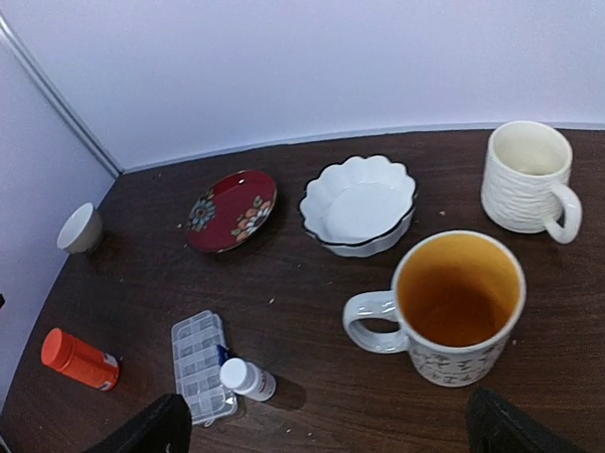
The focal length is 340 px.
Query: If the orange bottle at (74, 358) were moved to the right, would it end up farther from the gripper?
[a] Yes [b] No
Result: [b]
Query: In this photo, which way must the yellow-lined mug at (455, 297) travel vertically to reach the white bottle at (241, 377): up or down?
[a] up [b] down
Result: [b]
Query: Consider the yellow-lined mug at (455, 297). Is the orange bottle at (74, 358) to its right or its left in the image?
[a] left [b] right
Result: [a]
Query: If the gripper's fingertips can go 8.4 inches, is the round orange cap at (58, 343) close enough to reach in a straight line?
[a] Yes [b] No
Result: [b]
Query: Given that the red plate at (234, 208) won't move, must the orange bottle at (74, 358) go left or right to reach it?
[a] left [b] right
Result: [b]
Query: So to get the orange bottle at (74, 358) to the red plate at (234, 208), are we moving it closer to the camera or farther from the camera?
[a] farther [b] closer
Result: [a]
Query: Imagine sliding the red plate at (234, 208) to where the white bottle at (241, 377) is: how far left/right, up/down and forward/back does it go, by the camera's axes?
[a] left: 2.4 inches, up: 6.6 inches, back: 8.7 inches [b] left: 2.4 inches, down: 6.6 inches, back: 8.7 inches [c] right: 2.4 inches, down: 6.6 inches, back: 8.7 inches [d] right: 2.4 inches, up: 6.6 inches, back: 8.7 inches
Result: [c]
